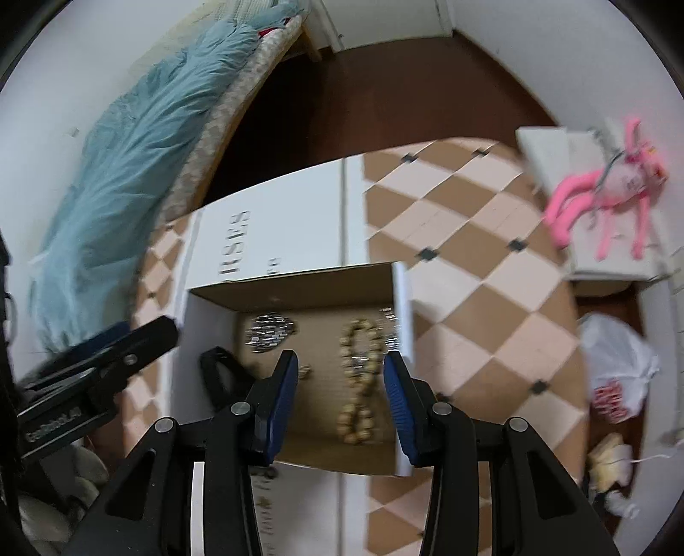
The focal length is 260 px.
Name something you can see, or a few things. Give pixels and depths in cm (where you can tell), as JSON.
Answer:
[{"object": "pink plush toy", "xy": [607, 188]}, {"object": "silver chain", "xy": [269, 332]}, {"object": "black band", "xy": [220, 372]}, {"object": "wooden bead bracelet", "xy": [359, 377]}, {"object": "open white cardboard box", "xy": [404, 300], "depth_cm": 13.6}]

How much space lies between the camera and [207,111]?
1.638 feet

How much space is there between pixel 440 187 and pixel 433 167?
0.101 ft

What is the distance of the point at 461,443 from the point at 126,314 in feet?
1.548

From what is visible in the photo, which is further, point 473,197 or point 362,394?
point 473,197

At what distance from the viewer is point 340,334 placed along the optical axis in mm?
214

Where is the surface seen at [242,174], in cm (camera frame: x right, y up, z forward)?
(-45.4, 54.1, 108.4)

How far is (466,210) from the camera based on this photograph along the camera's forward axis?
215 mm

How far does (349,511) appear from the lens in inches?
6.31

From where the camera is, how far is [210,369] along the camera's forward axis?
0.181 meters

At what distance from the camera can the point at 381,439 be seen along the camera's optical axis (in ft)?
0.574

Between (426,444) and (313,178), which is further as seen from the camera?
(313,178)

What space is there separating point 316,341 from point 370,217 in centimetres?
12.5

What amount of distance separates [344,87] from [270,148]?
0.565 metres

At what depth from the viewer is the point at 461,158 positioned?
234mm

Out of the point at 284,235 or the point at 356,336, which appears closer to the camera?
the point at 356,336

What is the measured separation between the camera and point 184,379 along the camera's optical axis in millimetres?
180

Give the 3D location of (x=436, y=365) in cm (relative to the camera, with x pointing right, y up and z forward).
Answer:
(7.2, -5.6, 18.3)
